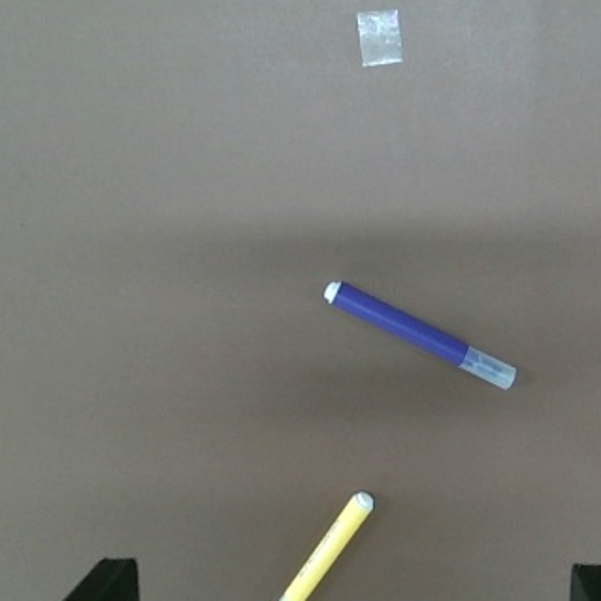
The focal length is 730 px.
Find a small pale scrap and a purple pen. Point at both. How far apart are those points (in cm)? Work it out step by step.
Small pale scrap: at (379, 23), depth: about 42.3 cm
Purple pen: at (341, 294), depth: about 46.1 cm
Offset in the image plane: about 15.9 cm
Depth offset = 46.1 - 42.3 = 3.8 cm
Distance = sqrt(offset in the image plane^2 + depth offset^2) = sqrt(15.9^2 + 3.8^2) = 16.3 cm
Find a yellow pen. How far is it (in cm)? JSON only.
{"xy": [341, 532], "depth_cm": 49.9}
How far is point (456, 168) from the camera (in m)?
0.44
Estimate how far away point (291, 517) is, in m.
0.51
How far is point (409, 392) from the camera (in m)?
0.48
